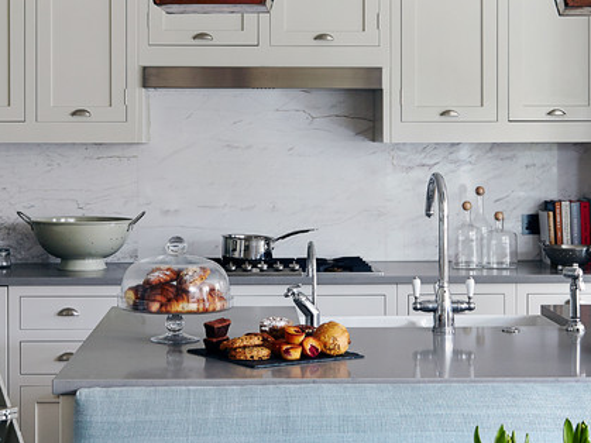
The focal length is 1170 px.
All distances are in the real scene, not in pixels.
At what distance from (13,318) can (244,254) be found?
3.23ft

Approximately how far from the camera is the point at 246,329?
330cm

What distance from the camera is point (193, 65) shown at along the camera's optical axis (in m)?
4.74

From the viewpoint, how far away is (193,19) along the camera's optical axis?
466cm

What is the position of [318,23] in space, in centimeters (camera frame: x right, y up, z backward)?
(9, 81, -477)

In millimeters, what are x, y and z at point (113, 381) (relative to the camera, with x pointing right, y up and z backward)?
(-403, -352, -2612)

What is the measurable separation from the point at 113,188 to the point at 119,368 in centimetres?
249

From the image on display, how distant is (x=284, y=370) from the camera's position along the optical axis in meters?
2.78

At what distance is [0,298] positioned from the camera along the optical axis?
180 inches

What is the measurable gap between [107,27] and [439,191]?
75.7 inches

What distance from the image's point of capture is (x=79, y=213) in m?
5.14

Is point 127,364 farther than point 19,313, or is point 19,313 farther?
point 19,313

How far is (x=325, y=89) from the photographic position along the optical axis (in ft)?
16.7

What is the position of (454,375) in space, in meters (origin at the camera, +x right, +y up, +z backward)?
(0.36, -0.35, -2.73)

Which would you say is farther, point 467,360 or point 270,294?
point 270,294

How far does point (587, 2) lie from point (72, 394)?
1.41m

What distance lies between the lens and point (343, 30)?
4.78 meters

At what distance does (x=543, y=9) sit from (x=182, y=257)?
96.4 inches

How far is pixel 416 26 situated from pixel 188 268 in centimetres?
219

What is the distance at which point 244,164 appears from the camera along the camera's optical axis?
5.20 m

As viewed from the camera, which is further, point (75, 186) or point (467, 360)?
point (75, 186)
